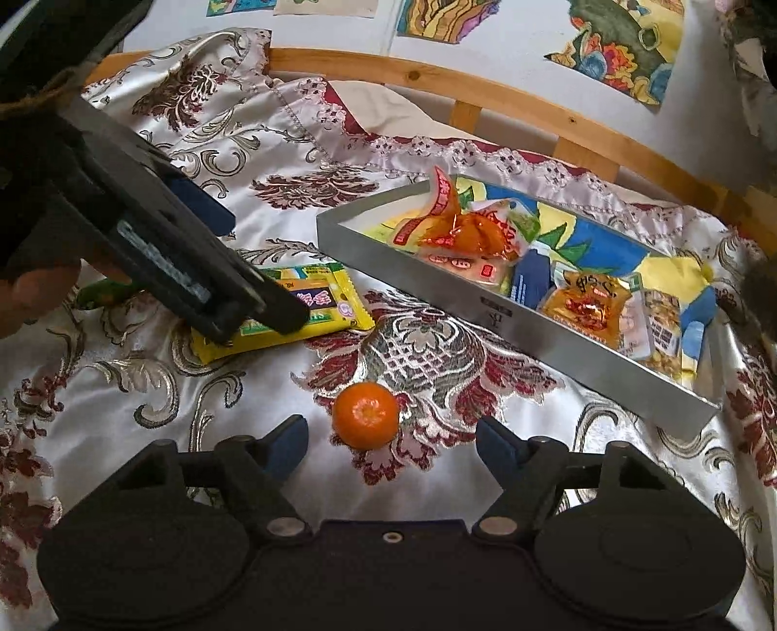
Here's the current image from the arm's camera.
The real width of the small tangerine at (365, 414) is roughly 3.4cm.
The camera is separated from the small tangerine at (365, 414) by 17.5cm.
